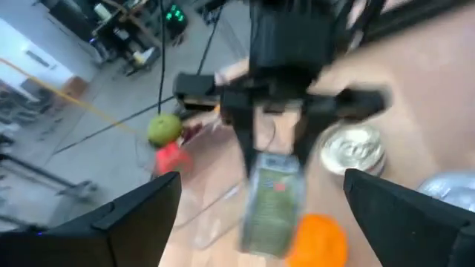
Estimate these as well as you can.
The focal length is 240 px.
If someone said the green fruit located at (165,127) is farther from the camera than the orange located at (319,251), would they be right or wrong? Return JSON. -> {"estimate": "right"}
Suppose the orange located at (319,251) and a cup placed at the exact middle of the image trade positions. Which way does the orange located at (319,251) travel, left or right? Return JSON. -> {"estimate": "left"}
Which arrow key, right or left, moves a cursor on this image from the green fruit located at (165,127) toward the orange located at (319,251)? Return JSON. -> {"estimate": "right"}
